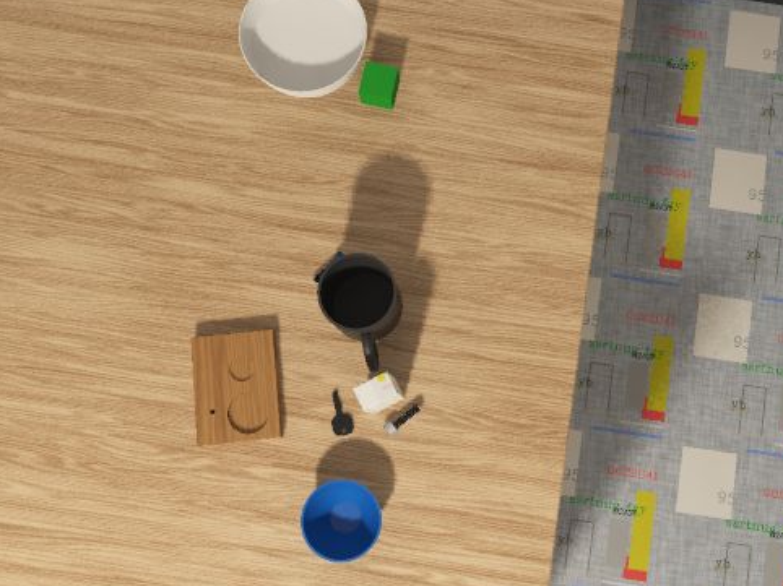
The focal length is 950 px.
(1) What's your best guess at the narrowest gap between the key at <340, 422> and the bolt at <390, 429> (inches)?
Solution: 1.2
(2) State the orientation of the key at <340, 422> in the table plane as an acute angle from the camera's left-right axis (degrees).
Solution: 78
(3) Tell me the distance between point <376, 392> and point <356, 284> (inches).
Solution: 6.6
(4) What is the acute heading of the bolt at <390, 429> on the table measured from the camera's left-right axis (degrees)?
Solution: 38
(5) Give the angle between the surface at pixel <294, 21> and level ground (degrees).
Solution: 0
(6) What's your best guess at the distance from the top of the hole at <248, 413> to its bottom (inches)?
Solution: 0.2
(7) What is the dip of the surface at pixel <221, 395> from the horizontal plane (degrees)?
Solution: 1
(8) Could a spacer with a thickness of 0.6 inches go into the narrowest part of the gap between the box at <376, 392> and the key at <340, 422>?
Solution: Yes
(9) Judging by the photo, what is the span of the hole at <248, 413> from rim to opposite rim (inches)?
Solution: 1.7
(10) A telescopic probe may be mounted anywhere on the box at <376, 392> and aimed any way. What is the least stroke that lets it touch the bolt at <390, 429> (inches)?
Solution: 0.4
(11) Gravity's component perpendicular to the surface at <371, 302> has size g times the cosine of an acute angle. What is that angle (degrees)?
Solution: 0
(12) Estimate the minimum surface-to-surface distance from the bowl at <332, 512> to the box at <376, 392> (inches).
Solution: 2.7
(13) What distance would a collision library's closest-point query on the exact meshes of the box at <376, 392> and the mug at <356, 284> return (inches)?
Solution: 0.4
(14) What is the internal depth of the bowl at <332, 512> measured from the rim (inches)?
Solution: 1.6
